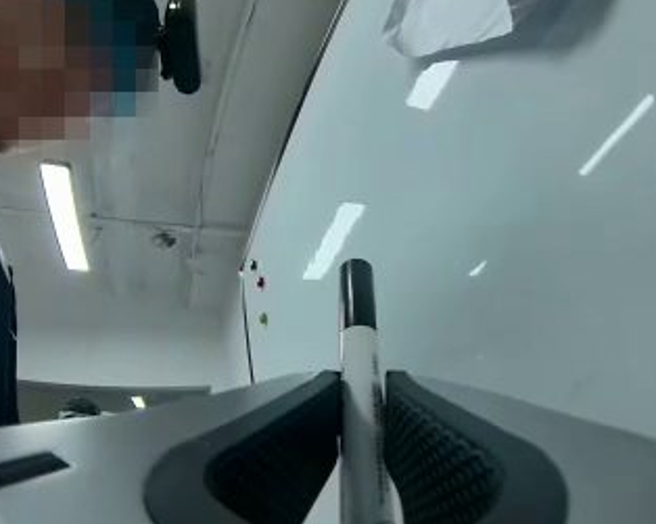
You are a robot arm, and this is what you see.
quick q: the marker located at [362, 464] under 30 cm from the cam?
Yes
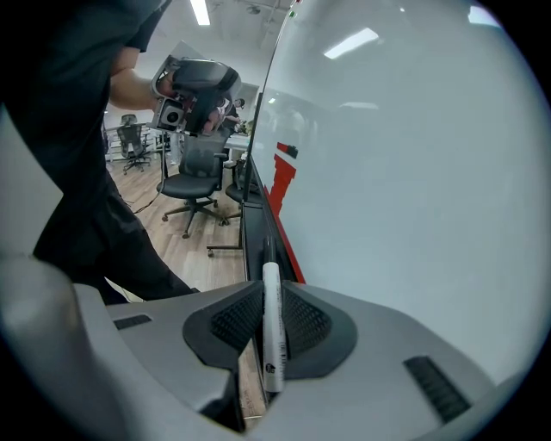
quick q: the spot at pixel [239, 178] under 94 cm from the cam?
No
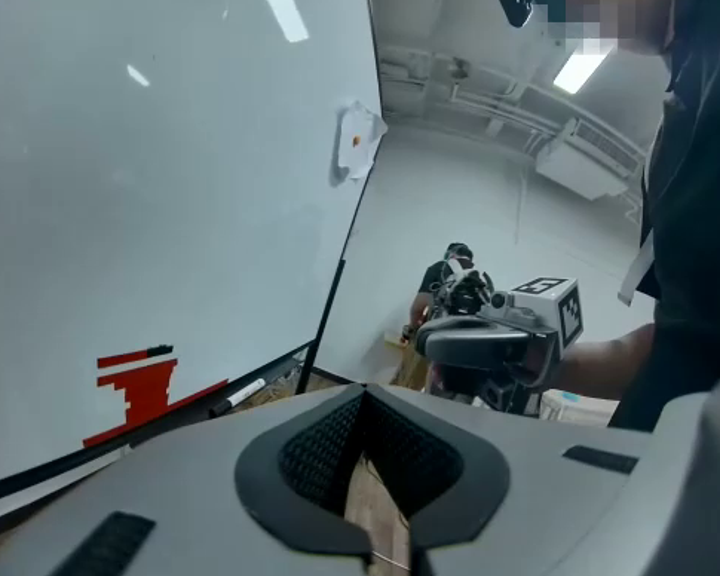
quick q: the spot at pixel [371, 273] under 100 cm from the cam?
No
